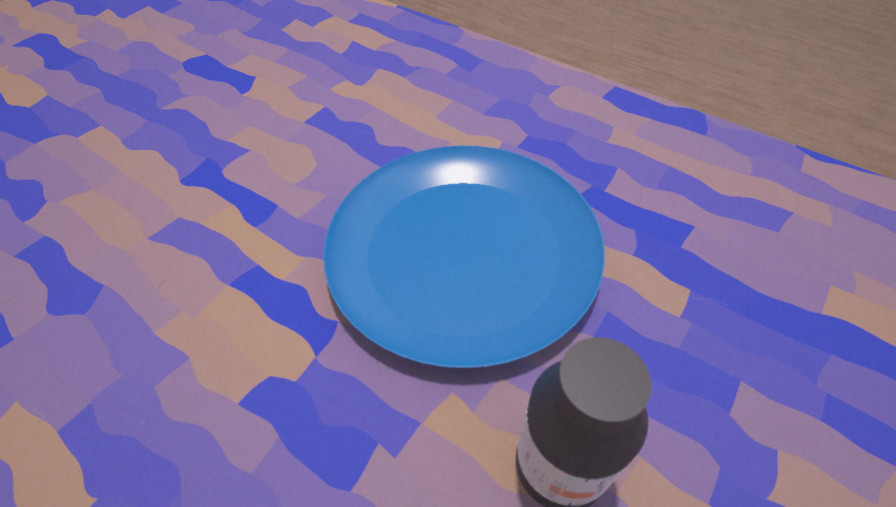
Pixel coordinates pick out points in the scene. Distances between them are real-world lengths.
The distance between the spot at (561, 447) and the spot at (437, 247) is 16.9cm.
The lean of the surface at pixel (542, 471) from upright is 0°.
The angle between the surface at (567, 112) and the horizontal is 0°.
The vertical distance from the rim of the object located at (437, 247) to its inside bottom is 1.3cm.
